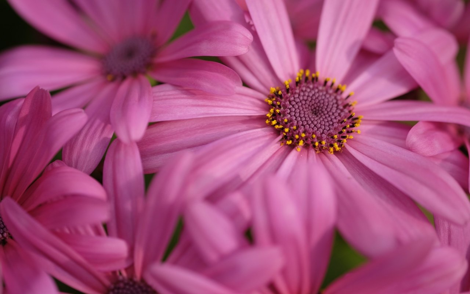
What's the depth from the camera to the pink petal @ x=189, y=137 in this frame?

I'd estimate 9.4 cm.

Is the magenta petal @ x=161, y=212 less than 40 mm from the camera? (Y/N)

N

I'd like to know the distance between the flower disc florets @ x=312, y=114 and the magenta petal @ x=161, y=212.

Around 3.4 cm.

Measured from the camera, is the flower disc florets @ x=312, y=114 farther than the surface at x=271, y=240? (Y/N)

Y

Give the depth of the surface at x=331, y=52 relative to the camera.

Somewhere near 10.7 cm.

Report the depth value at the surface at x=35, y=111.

It's about 9.0 cm away.

